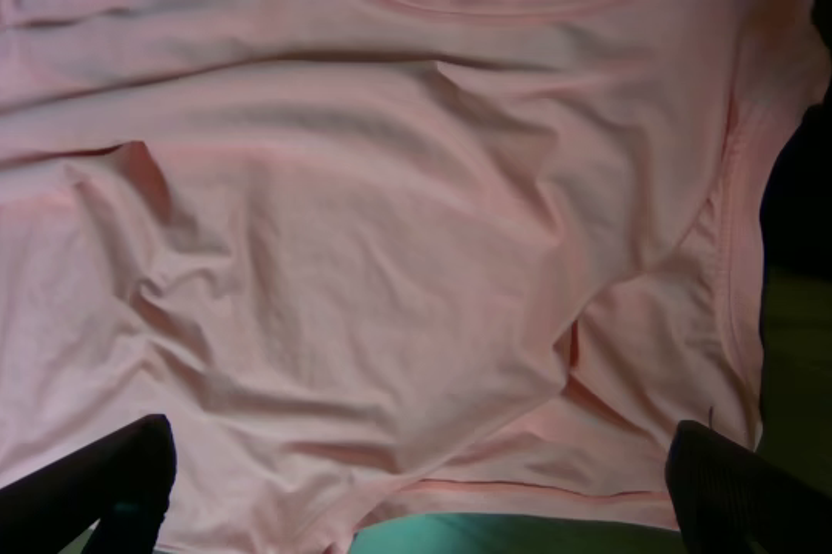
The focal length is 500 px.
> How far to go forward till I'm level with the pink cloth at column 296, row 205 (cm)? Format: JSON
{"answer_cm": 22.8}
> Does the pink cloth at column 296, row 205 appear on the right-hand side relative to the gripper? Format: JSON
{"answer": false}
